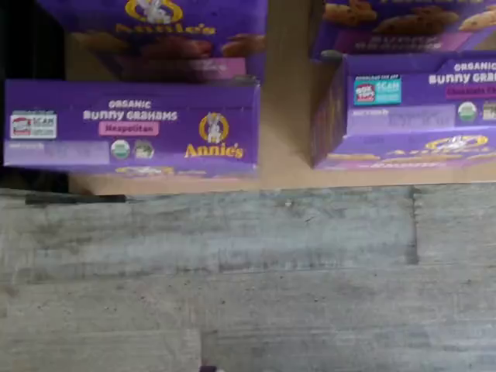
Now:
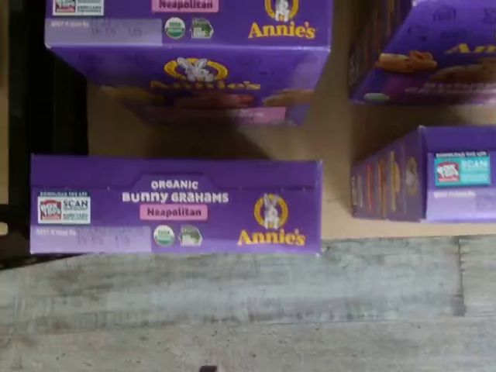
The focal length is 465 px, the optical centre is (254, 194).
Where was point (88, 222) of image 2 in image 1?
[54, 137]
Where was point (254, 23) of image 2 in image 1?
out of view
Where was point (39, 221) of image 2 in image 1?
[12, 136]
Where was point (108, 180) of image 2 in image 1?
[72, 101]
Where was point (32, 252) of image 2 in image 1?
[6, 164]
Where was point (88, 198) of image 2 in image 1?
[54, 116]
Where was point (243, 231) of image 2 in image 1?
[190, 145]
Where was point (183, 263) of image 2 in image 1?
[157, 217]
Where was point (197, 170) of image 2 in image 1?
[150, 92]
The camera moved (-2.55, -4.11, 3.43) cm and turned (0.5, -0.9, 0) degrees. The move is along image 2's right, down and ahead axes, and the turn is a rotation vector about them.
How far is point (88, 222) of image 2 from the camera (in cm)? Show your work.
Same point in image 1: (54, 137)
Lens distortion: small
Corrected for the turn = (54, 137) rotated by (-0.5, 0.9, 0) degrees = (63, 141)
Parallax in y = 141 - 222 = -81 px
Pixels from centre = 141 - 194 = -53 px
Depth = (focal length * move down - pixels from centre * move ahead) / parallax = (465 * (-4.11) - (-53) * 3.43) / (-81) = (-1911.15 - (-181.79)) / (-81) = -1729.36 / (-81) = 21.4 cm
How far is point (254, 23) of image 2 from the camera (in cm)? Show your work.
Same point in image 1: out of view, so can't triangulate
Depth by eye ≈ 22.1 cm
